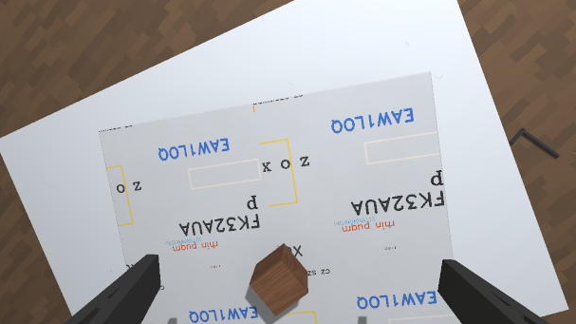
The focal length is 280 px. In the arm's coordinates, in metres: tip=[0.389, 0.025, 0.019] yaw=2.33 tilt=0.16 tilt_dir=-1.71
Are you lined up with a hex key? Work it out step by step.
Hex key: at (535, 141)
Spot straight below the gripper: (301, 211)
Gap right in the picture ≈ 0.193 m
Gap up in the picture ≈ 0.045 m
Picture right, in the arm's axes = (cos(yaw), sin(yaw)) = (cos(2.33), sin(2.33)) = (-0.688, 0.725)
Picture up, in the arm's axes = (-sin(yaw), cos(yaw)) = (-0.725, -0.688)
Move = gap right × picture right + gap up × picture up = 0.193 × (-0.688, 0.725) + 0.045 × (-0.725, -0.688) = (-0.165, 0.109) m
New position = tip + move = (0.389, 0.025) + (-0.165, 0.109) = (0.224, 0.134) m
Length of the move = √((-0.165)² + 0.109²) = 0.198 m
Lined up (within 0.02 m)? 0.198 ≥ 0.02, so no
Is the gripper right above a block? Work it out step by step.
Block: at (280, 279)
Spot straight below the gripper: (301, 211)
Gap right in the picture ≈ -0.011 m
Gap up in the picture ≈ -0.034 m
Picture right, in the arm's axes = (cos(yaw), sin(yaw)) = (cos(2.33), sin(2.33)) = (-0.688, 0.725)
Picture up, in the arm's axes = (-sin(yaw), cos(yaw)) = (-0.725, -0.688)
Move = gap right × picture right + gap up × picture up = -0.011 × (-0.688, 0.725) + (-0.034) × (-0.725, -0.688) = (0.032, 0.015) m
New position = tip + move = (0.389, 0.025) + (0.032, 0.015) = (0.421, 0.040) m
Length of the move = √(0.032² + 0.015²) = 0.035 m
Lined up (within 0.02 m)? 0.035 ≥ 0.02, so no
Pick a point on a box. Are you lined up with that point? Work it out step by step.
Box: at (294, 192)
Spot straight below the gripper: (301, 211)
Gap right in the picture ≈ -0.005 m
Gap up in the picture ≈ 0.013 m
Picture right, in the arm's axes = (cos(yaw), sin(yaw)) = (cos(2.33), sin(2.33)) = (-0.688, 0.725)
Picture up, in the arm's axes = (-sin(yaw), cos(yaw)) = (-0.725, -0.688)
Move = gap right × picture right + gap up × picture up = -0.005 × (-0.688, 0.725) + 0.013 × (-0.725, -0.688) = (-0.006, -0.013) m
New position = tip + move = (0.389, 0.025) + (-0.006, -0.013) = (0.383, 0.012) m
Length of the move = √((-0.006)² + (-0.013)²) = 0.014 m
Lined up (within 0.02 m)? 0.014 < 0.02, so yes
